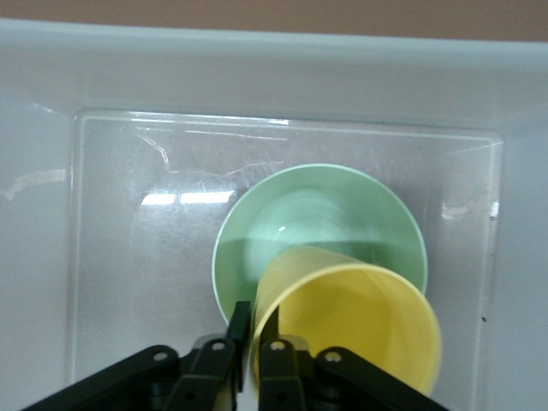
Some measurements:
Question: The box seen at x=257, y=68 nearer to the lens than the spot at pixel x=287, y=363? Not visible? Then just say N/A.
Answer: no

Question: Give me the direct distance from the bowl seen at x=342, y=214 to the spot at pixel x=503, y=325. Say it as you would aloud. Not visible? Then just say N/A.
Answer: fourteen centimetres

